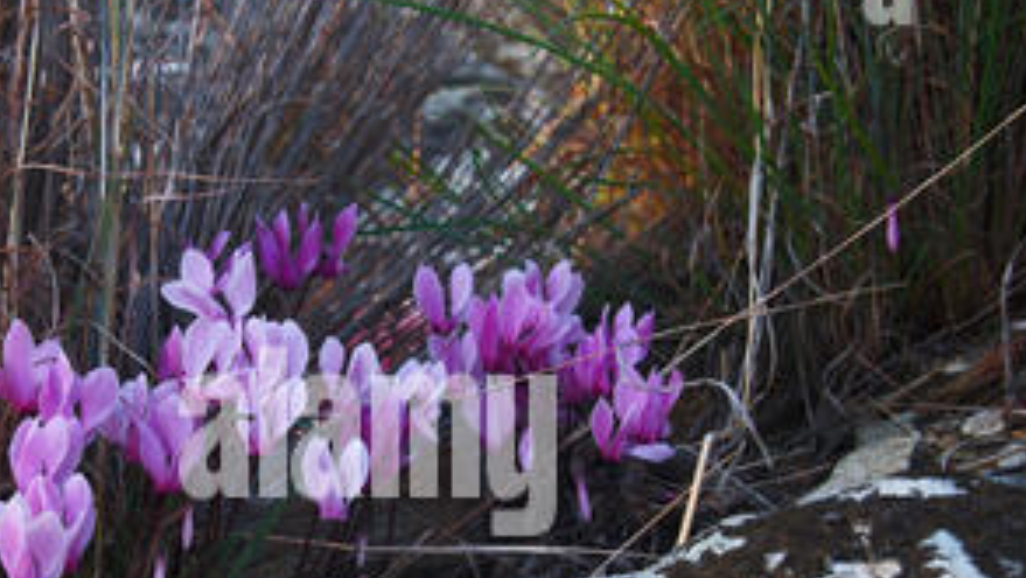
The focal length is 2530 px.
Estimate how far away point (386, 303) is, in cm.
75.4
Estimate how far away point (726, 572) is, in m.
0.568
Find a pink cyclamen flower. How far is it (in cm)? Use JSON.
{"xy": [29, 544], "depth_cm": 55.3}
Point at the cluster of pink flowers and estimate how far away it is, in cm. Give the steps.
Pixel: (278, 383)
Edge pixels: (19, 432), (649, 327)
Span in pixels = √((649 - 19)² + (432 - 327)²) = 639 px
Actual span ≈ 15.2 cm
Distance from the camera = focal length × actual span / span in pixels = 2530 × 15.2 / 639 = 60.2 cm
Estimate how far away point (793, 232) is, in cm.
68.9
